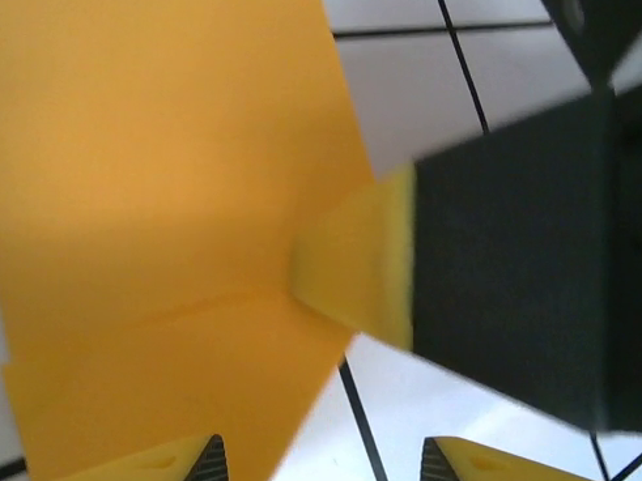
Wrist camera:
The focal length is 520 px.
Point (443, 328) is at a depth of 88 mm.
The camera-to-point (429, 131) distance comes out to 202 mm.
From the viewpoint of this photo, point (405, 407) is 169 mm away.
